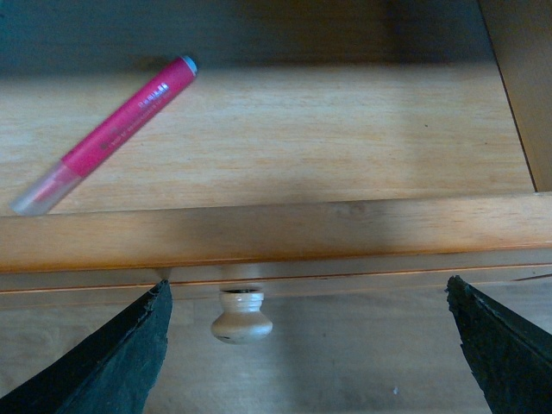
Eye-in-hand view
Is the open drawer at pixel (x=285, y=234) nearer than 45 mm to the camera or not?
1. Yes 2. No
2

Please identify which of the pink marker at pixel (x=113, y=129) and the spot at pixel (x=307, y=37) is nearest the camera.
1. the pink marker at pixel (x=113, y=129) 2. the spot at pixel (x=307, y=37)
1

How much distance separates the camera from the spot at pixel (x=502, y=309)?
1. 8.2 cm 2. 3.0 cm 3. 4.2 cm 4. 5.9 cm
1

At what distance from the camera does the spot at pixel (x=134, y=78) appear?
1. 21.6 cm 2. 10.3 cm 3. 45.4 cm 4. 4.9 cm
1

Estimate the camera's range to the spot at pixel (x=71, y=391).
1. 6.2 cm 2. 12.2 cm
1

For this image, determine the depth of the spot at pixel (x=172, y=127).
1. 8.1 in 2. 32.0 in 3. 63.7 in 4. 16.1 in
1

